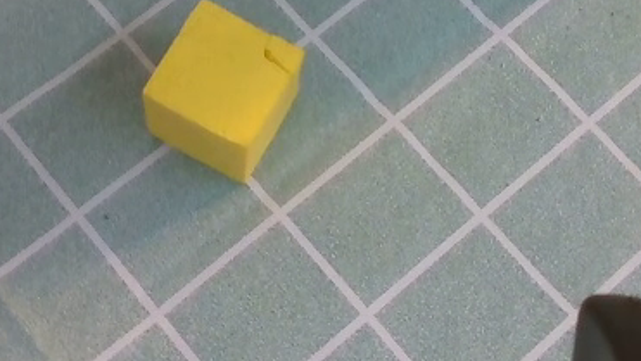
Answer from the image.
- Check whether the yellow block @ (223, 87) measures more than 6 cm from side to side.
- Nope.
